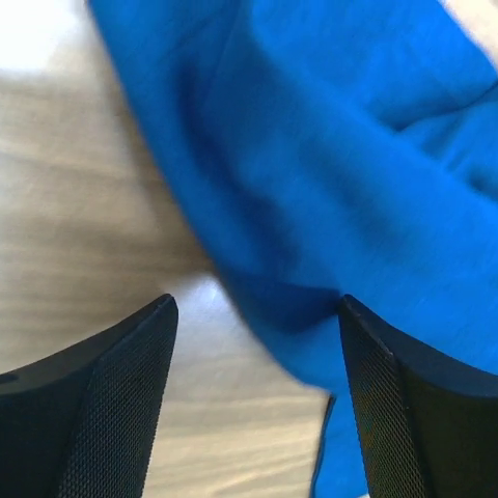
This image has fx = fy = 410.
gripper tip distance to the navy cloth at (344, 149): 6.3 centimeters
